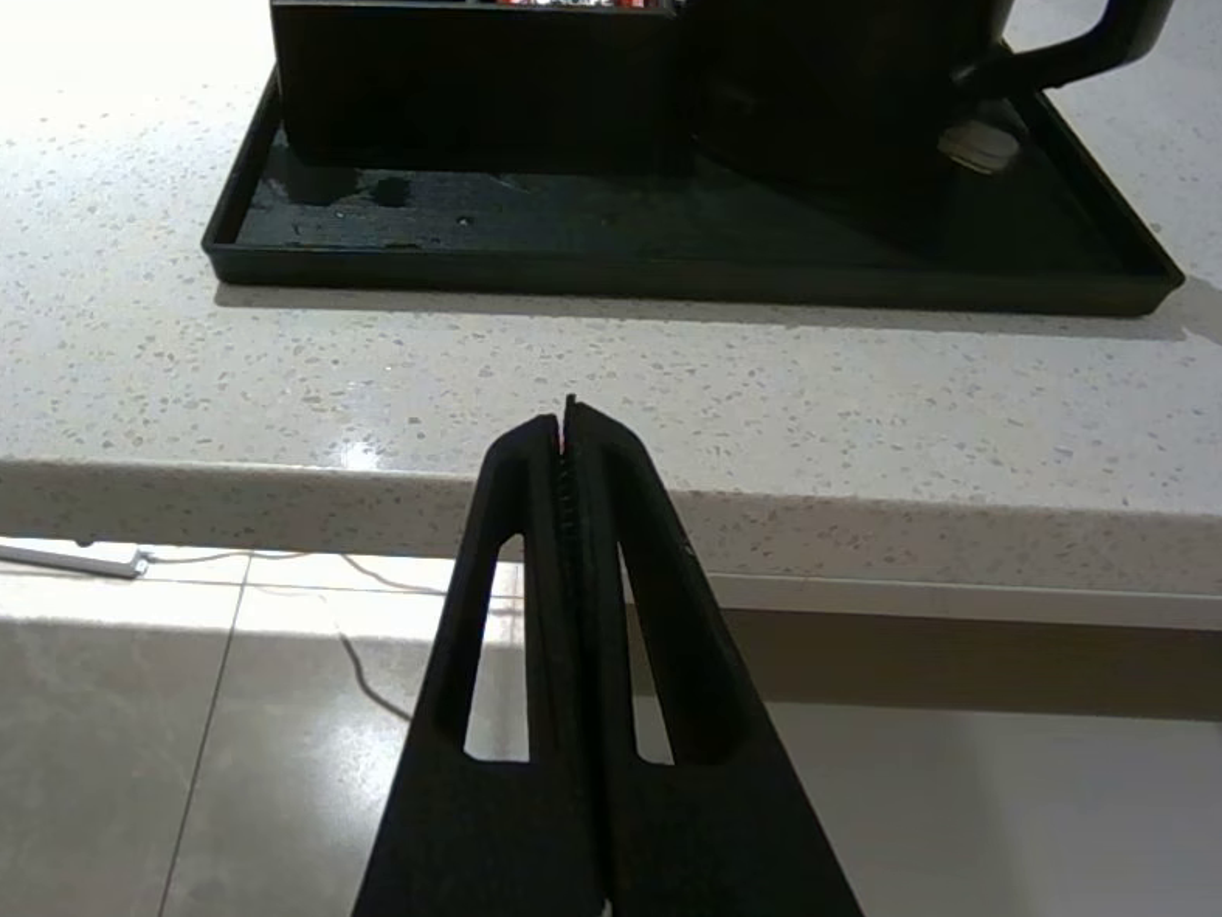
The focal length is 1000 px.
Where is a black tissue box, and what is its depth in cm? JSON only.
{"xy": [433, 78], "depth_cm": 40.1}
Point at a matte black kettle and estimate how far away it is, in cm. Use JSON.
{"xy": [845, 11], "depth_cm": 36.9}
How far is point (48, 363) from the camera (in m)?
0.330
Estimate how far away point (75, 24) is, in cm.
49.1
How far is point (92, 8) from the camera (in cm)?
50.5
